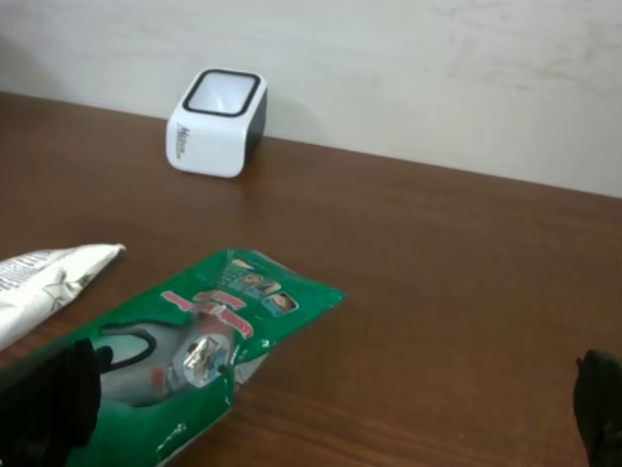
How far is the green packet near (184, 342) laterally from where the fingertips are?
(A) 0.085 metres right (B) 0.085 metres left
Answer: B
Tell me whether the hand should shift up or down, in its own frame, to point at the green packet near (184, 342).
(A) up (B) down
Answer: B
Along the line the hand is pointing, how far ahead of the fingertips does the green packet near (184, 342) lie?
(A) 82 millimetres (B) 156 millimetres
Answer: B
